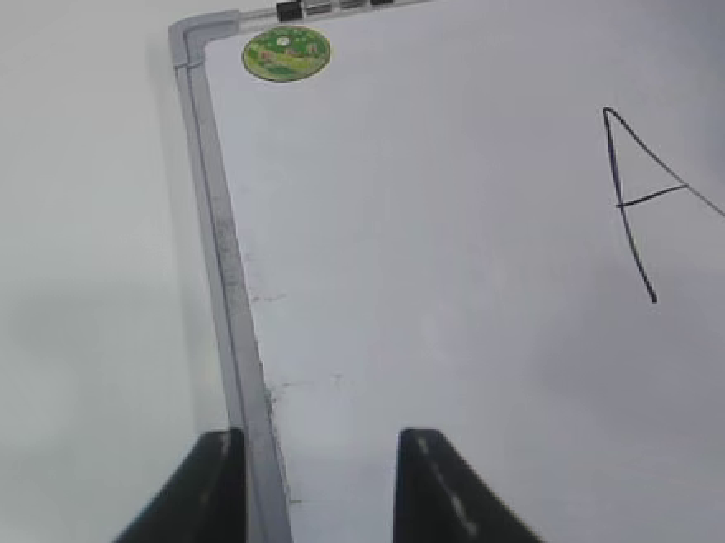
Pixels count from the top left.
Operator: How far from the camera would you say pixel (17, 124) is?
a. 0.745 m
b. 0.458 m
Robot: b
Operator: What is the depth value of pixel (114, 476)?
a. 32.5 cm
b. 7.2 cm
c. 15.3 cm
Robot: a
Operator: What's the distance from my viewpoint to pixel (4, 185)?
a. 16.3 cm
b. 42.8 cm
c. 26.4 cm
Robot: b
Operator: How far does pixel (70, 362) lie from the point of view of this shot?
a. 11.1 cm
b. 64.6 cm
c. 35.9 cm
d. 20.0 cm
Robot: c
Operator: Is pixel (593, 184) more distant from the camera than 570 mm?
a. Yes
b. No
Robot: b
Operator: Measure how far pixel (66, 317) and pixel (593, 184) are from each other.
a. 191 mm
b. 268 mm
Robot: b
